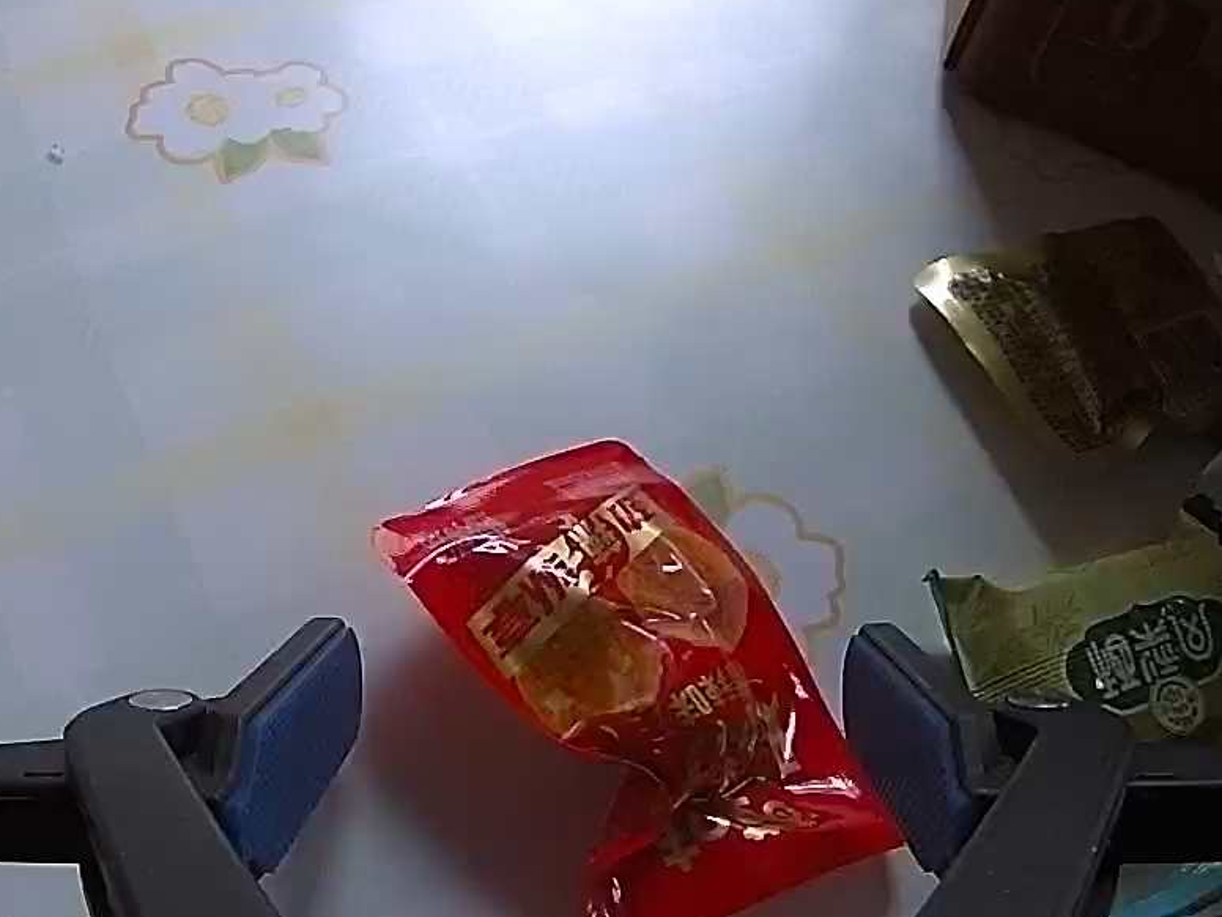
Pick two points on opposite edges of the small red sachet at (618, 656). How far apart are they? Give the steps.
True size ≈ 7.2 cm
Edges: (516, 467), (751, 902)
Size in the image = √((751 - 516)² + (902 - 467)²) = 494 px
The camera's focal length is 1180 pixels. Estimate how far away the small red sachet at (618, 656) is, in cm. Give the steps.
Distance = focal length × true size / size in the image = 1180 × 7.2 / 494 = 17.2 cm
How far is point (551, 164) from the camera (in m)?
0.245
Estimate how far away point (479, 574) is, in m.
0.158
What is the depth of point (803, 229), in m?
0.248
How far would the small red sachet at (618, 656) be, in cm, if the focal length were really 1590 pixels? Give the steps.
Distance = focal length × true size / size in the image = 1590 × 7.2 / 494 = 23.2 cm
